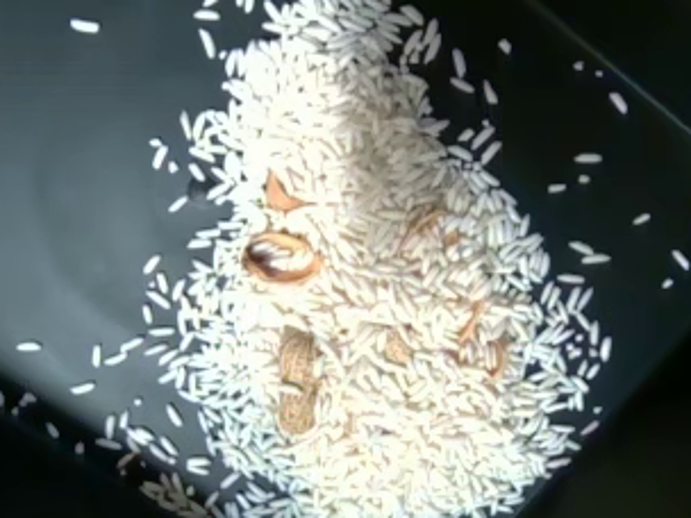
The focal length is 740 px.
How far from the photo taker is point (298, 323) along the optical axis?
19.0 centimetres

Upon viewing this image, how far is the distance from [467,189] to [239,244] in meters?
0.058

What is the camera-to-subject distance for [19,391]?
200mm

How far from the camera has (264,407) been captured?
197mm

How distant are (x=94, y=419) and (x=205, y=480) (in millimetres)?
35

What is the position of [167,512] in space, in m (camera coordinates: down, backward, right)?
(0.073, -0.208, -0.051)

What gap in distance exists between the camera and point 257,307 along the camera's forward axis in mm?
190

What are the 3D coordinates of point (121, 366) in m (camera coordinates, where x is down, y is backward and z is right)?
(0.029, -0.197, -0.060)

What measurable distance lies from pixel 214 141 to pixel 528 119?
0.076m

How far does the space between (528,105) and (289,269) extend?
0.231 ft

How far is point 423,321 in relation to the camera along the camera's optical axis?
0.189 metres

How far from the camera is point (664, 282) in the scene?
7.49 inches

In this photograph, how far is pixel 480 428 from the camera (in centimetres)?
19.8

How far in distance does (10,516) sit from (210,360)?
62 millimetres

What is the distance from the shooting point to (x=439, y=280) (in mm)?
187

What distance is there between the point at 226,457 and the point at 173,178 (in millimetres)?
78

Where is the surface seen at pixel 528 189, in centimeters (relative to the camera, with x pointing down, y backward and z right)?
(-1.7, -18.4, 4.5)

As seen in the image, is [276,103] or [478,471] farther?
[478,471]

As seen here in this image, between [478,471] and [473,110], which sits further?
[478,471]

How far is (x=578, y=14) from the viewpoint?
0.564 ft
